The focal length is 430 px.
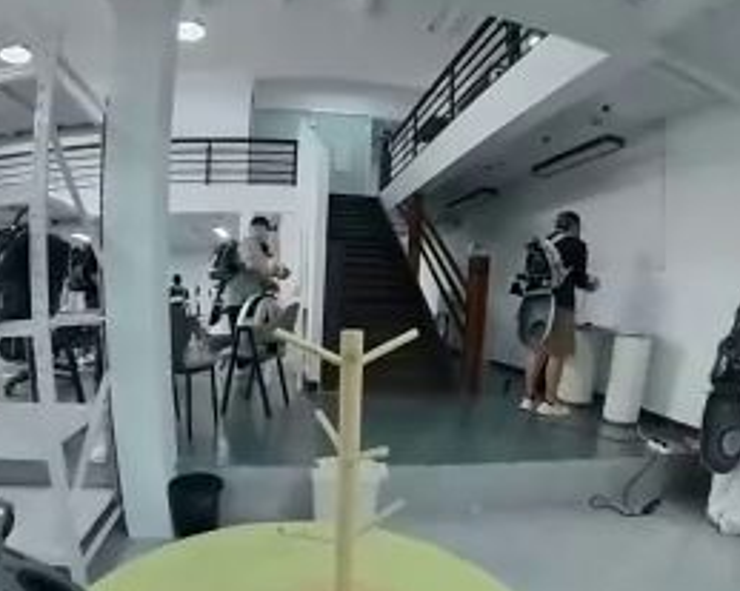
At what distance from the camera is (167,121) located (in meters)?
1.832

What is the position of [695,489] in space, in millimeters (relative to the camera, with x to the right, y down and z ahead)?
(2300, 1199, 2405)

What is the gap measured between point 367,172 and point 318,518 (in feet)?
22.668

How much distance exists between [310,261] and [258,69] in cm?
487.6

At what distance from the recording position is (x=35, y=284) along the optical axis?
1153mm

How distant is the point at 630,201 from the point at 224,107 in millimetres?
6267

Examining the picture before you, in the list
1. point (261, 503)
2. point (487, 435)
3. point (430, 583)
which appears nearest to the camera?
point (430, 583)

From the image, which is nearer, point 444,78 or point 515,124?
point 515,124

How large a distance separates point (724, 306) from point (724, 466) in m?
1.306

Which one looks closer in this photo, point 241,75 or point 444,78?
point 444,78

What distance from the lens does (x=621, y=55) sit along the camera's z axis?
2.336 metres

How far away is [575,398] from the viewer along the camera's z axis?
3.679m

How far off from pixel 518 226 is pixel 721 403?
3.754 m

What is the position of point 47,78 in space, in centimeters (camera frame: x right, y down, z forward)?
(-97.7, -74.3, 116.3)

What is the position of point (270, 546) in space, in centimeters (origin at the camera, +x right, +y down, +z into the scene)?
(-15.1, 37.1, 56.0)

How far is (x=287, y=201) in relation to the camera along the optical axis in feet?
23.122

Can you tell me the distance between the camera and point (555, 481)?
222.7 cm

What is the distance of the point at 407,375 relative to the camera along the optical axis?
3.988 meters

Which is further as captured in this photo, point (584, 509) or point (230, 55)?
point (230, 55)

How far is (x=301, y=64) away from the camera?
6.999m

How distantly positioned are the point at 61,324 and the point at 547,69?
10.848ft

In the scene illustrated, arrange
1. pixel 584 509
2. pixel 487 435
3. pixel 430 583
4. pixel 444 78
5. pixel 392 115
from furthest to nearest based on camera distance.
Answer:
pixel 392 115
pixel 444 78
pixel 487 435
pixel 584 509
pixel 430 583

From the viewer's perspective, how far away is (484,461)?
2203 mm
